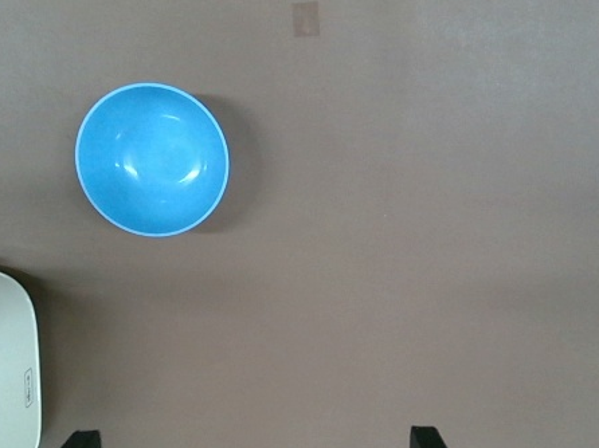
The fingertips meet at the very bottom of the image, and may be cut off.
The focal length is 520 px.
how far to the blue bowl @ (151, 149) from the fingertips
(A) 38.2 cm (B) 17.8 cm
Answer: A
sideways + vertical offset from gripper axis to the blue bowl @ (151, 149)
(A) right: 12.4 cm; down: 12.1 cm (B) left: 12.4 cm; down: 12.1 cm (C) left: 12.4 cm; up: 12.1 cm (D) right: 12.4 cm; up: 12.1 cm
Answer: C
